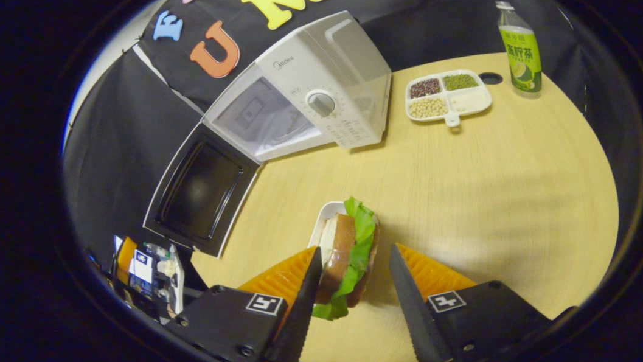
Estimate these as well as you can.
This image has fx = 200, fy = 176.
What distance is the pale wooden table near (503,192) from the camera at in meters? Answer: 0.142 meters.
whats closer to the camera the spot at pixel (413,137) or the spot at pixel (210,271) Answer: The spot at pixel (413,137).
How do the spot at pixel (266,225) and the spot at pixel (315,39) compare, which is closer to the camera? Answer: The spot at pixel (315,39).
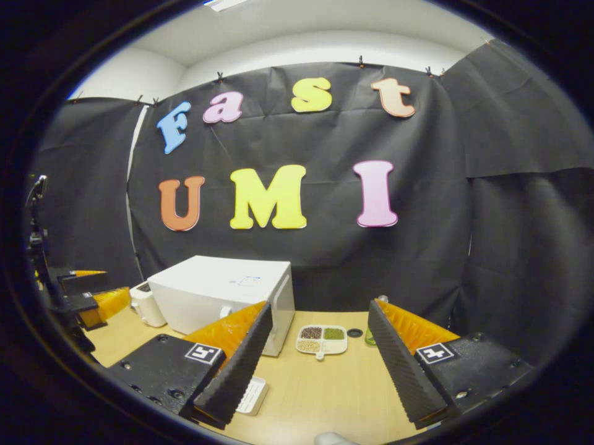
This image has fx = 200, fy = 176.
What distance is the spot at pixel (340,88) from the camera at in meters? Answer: 0.722 meters.
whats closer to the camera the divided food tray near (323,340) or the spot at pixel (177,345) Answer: The spot at pixel (177,345).
